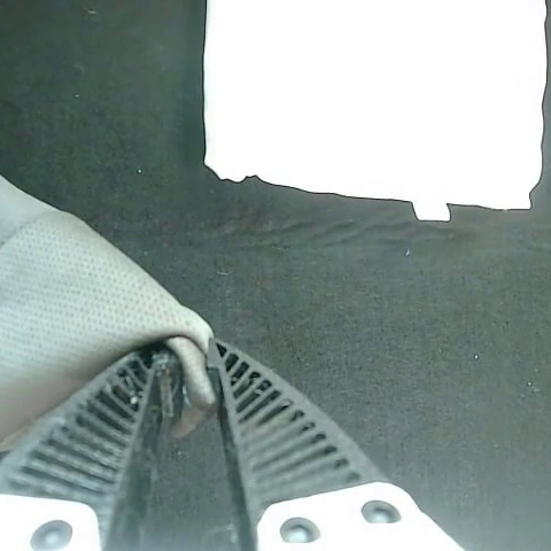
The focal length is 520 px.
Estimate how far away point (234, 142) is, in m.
0.255
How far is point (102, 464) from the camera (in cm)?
8.8
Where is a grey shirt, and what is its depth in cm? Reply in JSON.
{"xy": [0, 311], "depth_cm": 13.4}
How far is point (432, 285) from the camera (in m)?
0.265
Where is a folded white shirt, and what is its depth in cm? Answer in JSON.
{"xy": [372, 96], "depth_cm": 26.5}
